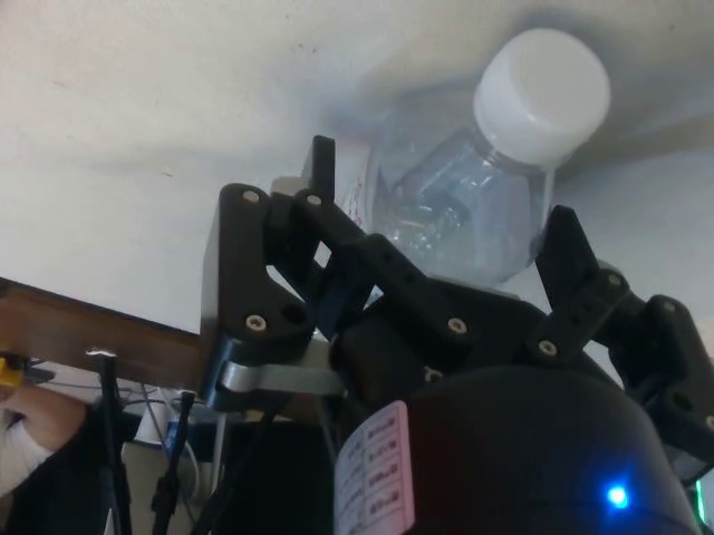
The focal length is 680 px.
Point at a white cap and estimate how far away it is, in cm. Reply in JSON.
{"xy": [541, 100], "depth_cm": 17.2}
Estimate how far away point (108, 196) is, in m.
0.356
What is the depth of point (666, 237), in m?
0.321
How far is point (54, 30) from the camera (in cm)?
23.4
